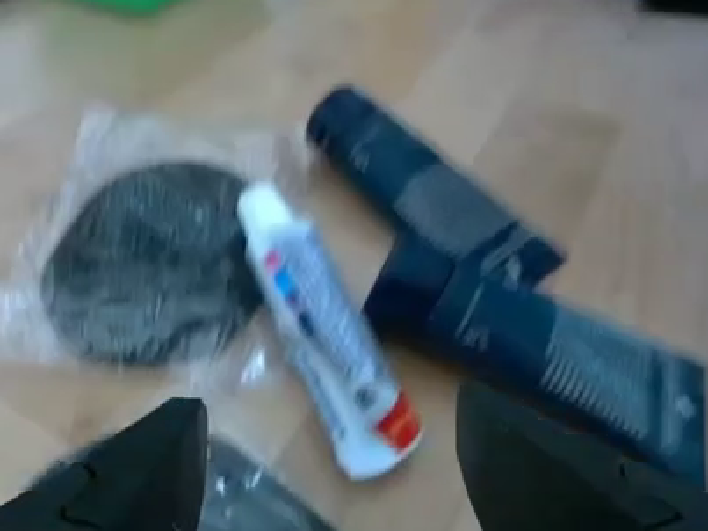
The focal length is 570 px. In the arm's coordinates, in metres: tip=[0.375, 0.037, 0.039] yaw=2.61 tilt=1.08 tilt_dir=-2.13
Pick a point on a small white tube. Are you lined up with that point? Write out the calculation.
Small white tube: pixel (322, 329)
Where the gripper would land if lowered vertically: (307, 497)
Gap right in the image ≈ 0.003 m
Gap up in the image ≈ 0.037 m
Image right, in the arm's axes = (cos(yaw), sin(yaw)) = (cos(2.61), sin(2.61)) = (-0.862, 0.507)
Image up, in the arm's axes = (-sin(yaw), cos(yaw)) = (-0.507, -0.862)
Move = gap right × image right + gap up × image up = 0.003 × (-0.862, 0.507) + 0.037 × (-0.507, -0.862) = (-0.021, -0.030) m
Goal = tip + move = (0.375, 0.037) + (-0.021, -0.030) = (0.354, 0.007) m
Distance to move = √((-0.021)² + (-0.030)²) = 0.037 m
Lined up (within 0.02 m)? 0.037 ≥ 0.02, so no
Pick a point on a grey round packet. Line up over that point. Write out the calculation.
Grey round packet: pixel (144, 261)
Where the gripper would land if lowered vertically: (307, 497)
Gap right in the image ≈ -0.051 m
Gap up in the image ≈ 0.078 m
Image right, in the arm's axes = (cos(yaw), sin(yaw)) = (cos(2.61), sin(2.61)) = (-0.862, 0.507)
Image up, in the arm's axes = (-sin(yaw), cos(yaw)) = (-0.507, -0.862)
Move = gap right × image right + gap up × image up = -0.051 × (-0.862, 0.507) + 0.078 × (-0.507, -0.862) = (0.004, -0.093) m
Goal = tip + move = (0.375, 0.037) + (0.004, -0.093) = (0.379, -0.056) m
Distance to move = √(0.004² + (-0.093)²) = 0.093 m
Already lined up (within 0.02 m)? 0.093 ≥ 0.02, so no
